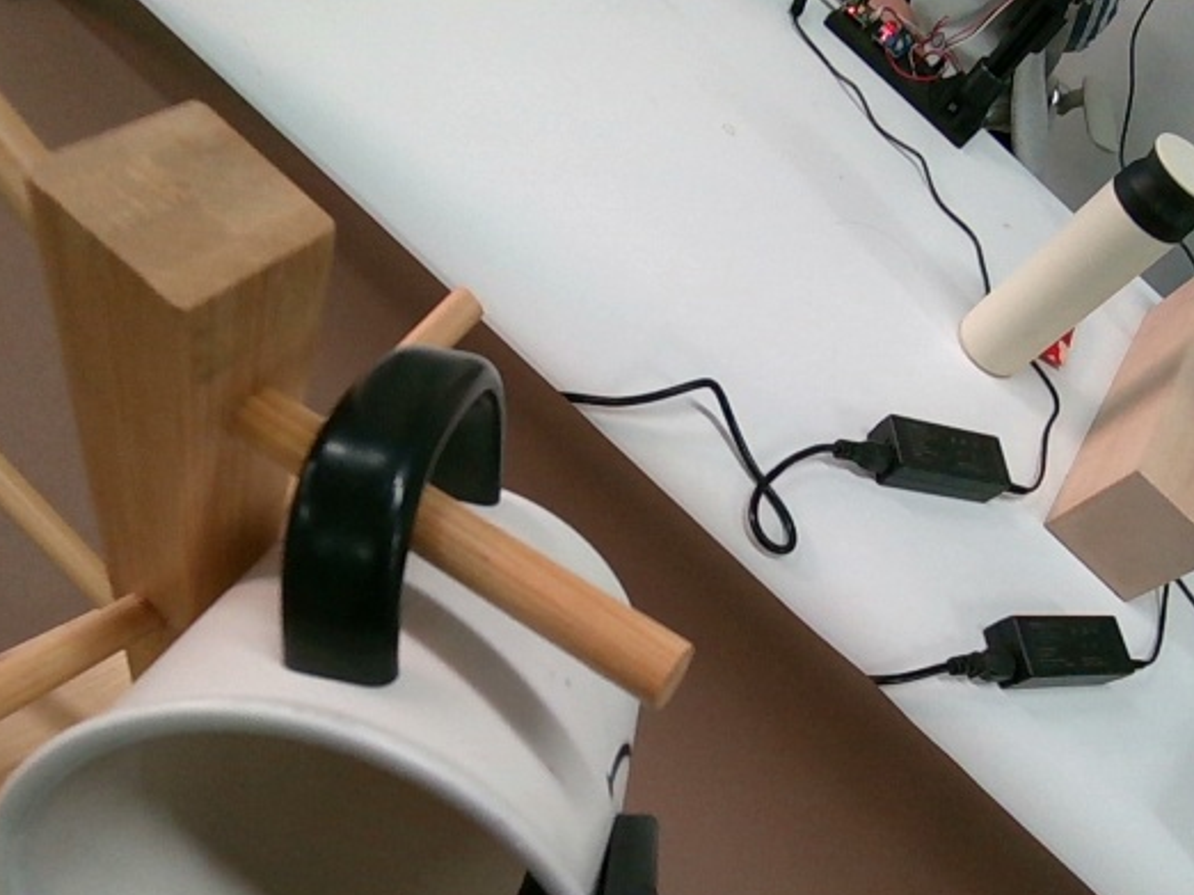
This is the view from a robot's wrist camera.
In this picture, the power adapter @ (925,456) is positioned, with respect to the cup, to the right.
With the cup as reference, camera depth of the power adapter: farther.
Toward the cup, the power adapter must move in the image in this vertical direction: down.
